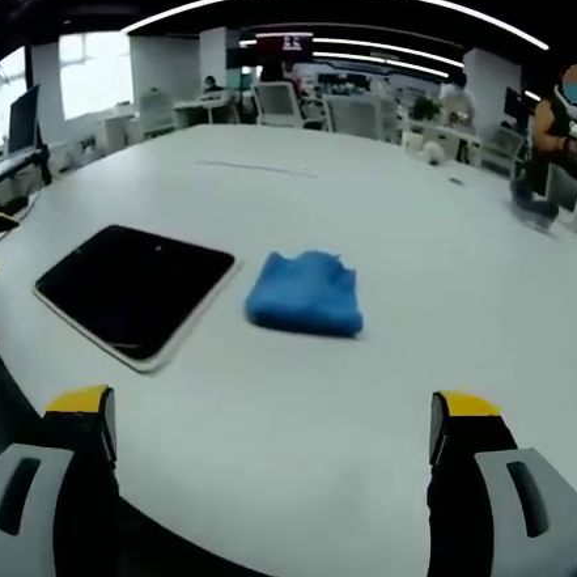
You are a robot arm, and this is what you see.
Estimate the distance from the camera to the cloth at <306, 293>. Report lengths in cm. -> 23.2 cm
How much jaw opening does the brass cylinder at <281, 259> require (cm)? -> No brass cylinder in view, so I can't say.
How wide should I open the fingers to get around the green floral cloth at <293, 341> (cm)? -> There isn't a green floral cloth in this view.
